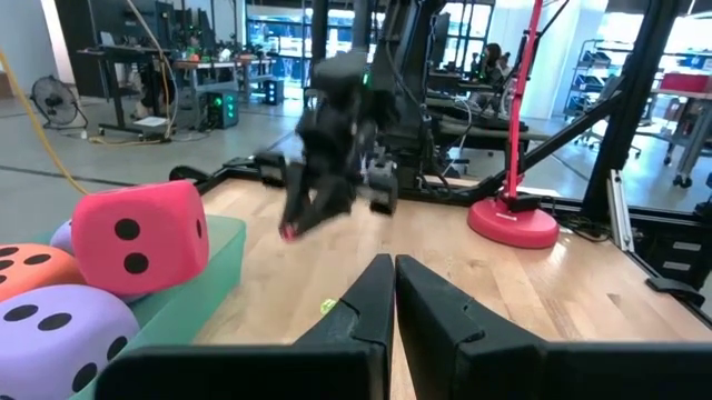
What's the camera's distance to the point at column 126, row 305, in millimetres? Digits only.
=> 265
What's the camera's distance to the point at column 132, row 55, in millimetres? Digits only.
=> 3681
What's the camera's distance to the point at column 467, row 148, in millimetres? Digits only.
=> 1205
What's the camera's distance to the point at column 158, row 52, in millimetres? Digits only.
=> 3791
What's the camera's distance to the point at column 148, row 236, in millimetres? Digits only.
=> 267
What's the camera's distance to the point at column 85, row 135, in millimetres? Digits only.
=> 3879
